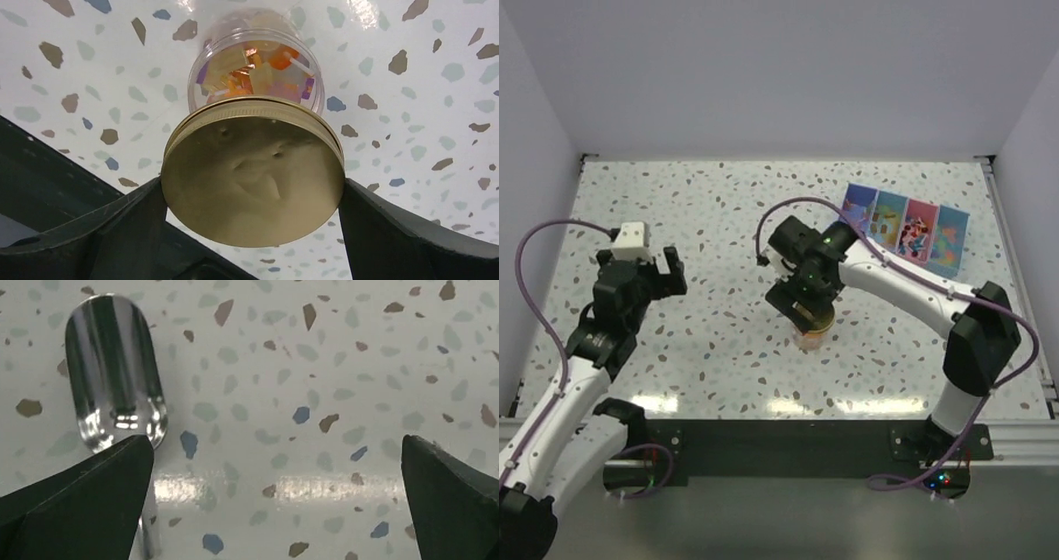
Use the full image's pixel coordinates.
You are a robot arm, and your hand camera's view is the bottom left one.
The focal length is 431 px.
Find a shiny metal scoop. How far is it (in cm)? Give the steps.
Position in the image: (114, 378)
Opposite edges: (71, 381), (156, 366)
Size in the image = √((156 - 71)² + (381 - 366)²) = 86 px
Actual size ≈ 5.5 cm
Distance = focal length × actual size / size in the image = 431 × 5.5 / 86 = 27.6 cm
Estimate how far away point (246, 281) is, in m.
0.38
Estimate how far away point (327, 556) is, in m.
0.30
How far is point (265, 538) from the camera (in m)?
0.30
